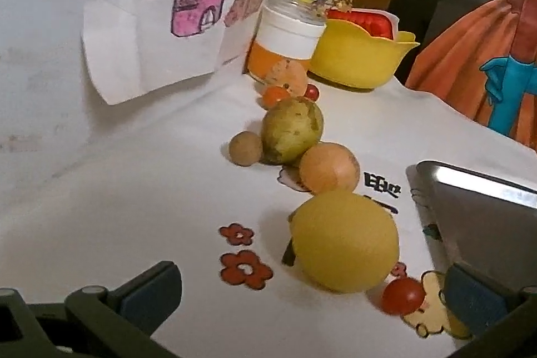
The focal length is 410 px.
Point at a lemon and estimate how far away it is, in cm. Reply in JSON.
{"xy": [344, 237], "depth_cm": 21.7}
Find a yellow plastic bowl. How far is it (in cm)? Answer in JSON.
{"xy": [351, 56], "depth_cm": 56.6}
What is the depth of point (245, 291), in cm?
21.4
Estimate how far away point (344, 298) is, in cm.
23.4
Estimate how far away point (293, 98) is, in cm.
35.1
